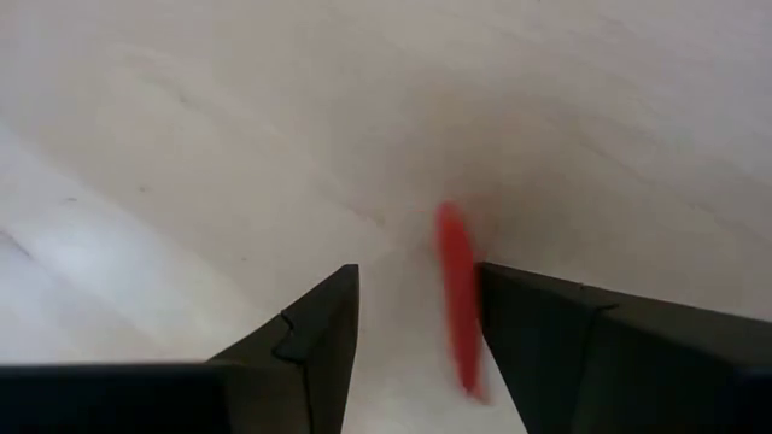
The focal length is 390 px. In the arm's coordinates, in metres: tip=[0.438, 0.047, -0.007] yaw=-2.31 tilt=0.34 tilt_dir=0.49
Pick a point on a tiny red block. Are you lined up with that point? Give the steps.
Tiny red block: at (456, 300)
Spot straight below the gripper: (423, 280)
Error right in the image ≈ 0.010 m
Error up in the image ≈ -0.005 m
Image right, in the arm's axes = (cos(yaw), sin(yaw)) = (cos(-2.31), sin(-2.31)) = (-0.674, -0.739)
Image up, in the arm's axes = (-sin(yaw), cos(yaw)) = (0.739, -0.674)
Move = error right * image right + error up * image up = 0.010 * (-0.674, -0.739) + (-0.005) * (0.739, -0.674) = (-0.010, -0.004) m
Target = tip + move = (0.438, 0.047) + (-0.010, -0.004) = (0.428, 0.043) m
Distance to move = sqrt((-0.010)^2 + (-0.004)^2) = 0.011 m
Lined up (within 0.02 m)? 0.011 < 0.02, so yes
